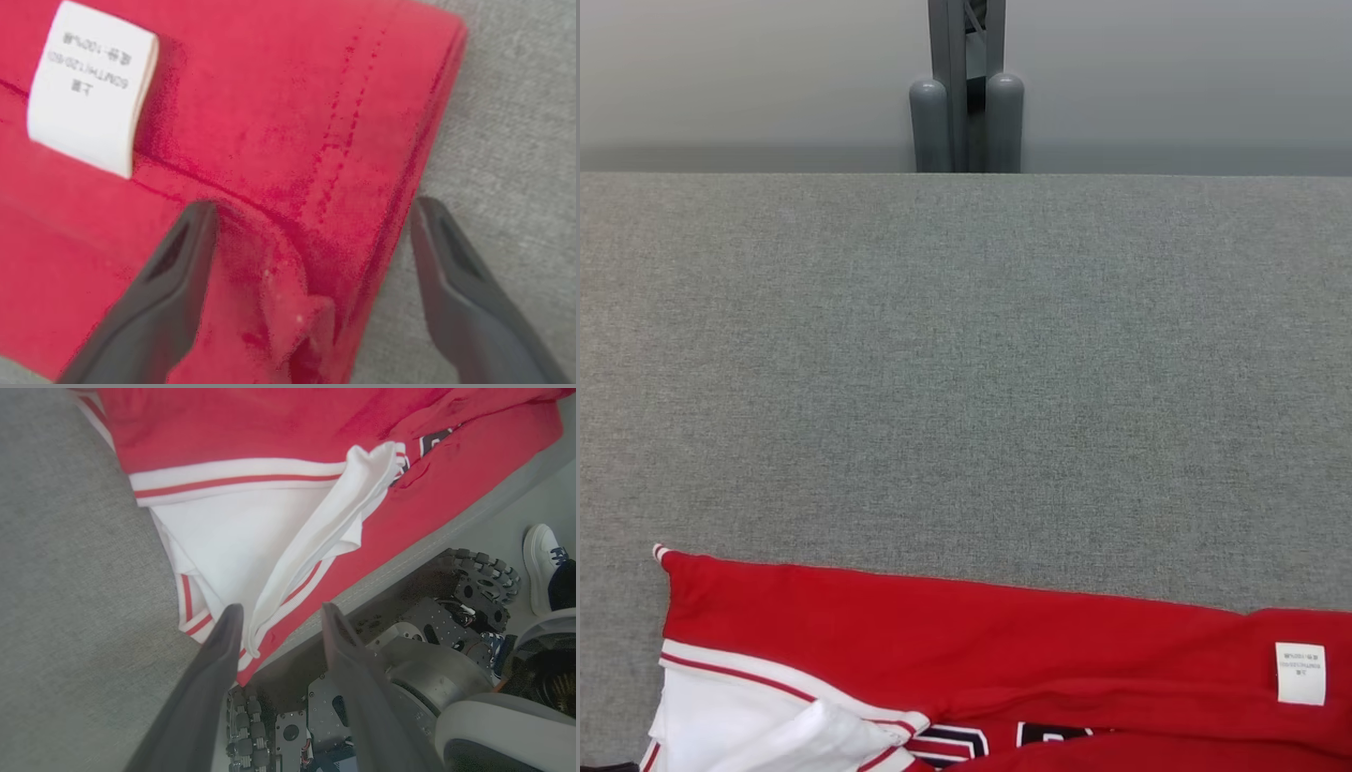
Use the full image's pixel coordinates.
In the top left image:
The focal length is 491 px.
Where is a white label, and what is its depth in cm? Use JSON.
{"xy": [93, 86], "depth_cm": 10.0}
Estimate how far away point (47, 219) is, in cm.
11.7
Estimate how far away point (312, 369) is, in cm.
10.8
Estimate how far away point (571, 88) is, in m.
0.10
